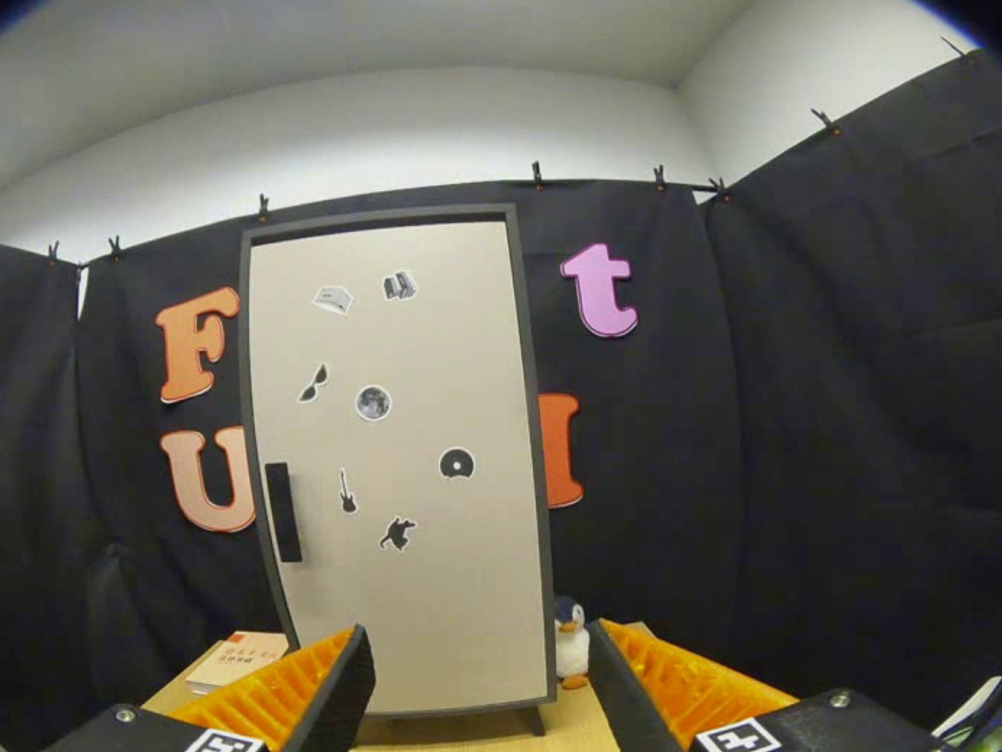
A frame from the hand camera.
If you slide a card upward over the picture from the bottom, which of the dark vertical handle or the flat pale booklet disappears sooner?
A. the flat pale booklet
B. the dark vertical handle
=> A. the flat pale booklet
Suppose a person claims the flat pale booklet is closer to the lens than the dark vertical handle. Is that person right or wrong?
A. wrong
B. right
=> A. wrong
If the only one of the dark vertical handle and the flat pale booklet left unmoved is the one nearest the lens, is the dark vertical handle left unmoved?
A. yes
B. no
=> A. yes
